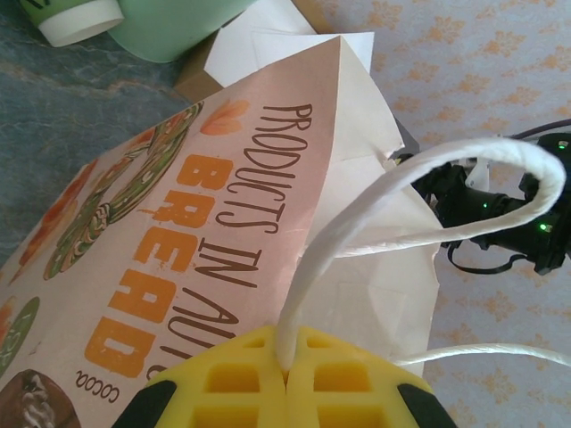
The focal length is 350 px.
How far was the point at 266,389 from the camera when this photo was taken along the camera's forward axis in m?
0.06

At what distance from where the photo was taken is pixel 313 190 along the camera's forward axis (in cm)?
10.5

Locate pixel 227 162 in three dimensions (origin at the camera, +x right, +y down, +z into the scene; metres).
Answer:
(-0.019, -0.018, 0.124)

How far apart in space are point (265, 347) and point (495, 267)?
2.318 ft

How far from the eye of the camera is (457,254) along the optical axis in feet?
2.48

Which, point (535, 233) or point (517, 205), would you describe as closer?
point (535, 233)

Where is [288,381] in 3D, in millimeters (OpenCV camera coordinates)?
(1, 31, 65)

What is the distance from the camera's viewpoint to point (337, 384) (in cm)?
7.3

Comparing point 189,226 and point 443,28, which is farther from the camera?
point 443,28

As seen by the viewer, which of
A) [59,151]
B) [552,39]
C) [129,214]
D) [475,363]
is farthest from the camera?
[475,363]

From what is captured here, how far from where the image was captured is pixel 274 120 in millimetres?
122

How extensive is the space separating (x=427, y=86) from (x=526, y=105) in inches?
7.41

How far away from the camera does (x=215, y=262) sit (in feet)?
0.35

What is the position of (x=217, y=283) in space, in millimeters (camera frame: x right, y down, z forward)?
(-19, 20, 105)

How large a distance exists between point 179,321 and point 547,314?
738 mm

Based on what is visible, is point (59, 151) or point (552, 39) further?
point (552, 39)

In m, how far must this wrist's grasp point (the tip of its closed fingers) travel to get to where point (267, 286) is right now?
0.02

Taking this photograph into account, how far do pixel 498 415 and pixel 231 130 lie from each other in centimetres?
74.8

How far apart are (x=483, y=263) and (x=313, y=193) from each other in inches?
29.18

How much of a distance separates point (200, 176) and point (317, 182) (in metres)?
0.04

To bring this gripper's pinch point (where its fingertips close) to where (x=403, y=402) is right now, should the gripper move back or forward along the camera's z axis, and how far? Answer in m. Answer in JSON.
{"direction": "back", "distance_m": 0.035}

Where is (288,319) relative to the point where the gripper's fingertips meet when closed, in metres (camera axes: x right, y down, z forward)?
(0.000, -0.014, -0.023)

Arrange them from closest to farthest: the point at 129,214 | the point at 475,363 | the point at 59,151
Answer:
the point at 129,214 → the point at 59,151 → the point at 475,363

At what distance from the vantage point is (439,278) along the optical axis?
0.77 m

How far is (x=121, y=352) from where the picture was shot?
10.8cm

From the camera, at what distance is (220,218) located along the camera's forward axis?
11.4cm

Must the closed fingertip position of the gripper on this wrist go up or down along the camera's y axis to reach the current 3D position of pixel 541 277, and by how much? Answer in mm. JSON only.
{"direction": "down", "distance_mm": 82}
